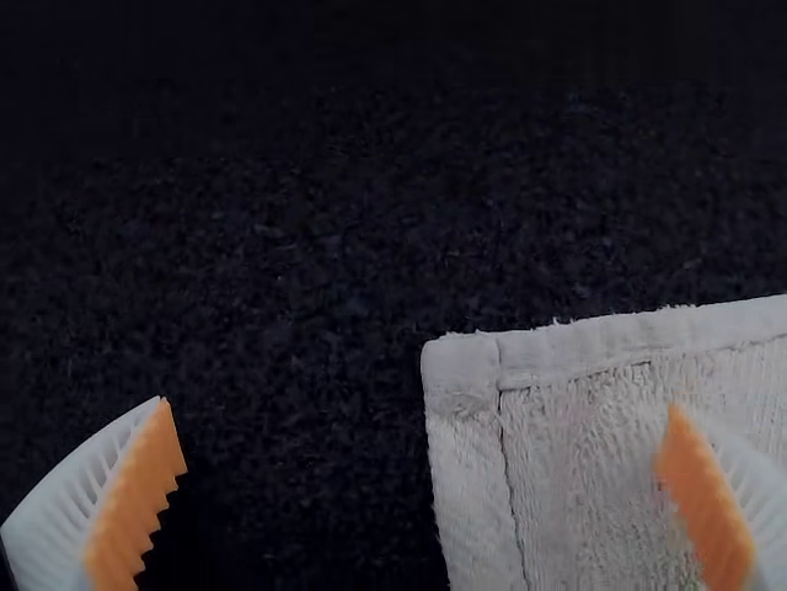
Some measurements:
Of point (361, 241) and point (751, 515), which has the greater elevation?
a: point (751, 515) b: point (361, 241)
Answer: a
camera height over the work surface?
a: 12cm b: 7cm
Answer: a
